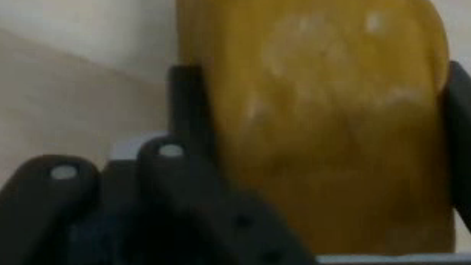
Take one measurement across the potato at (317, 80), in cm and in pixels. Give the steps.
Physical span ≈ 4.6 cm
Edges: (206, 84), (446, 76)
Span in pixels = √((446 - 206)² + (84 - 76)²) = 240 px
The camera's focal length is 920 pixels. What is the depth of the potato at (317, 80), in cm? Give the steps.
Depth = focal length × physical span / span in pixels = 920 × 4.6 / 240 = 17.6 cm
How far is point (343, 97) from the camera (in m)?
0.17
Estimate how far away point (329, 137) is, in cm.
16.7
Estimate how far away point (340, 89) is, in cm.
16.9
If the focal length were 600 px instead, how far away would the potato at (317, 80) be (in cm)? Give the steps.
Depth = focal length × physical span / span in pixels = 600 × 4.6 / 240 = 11.5 cm
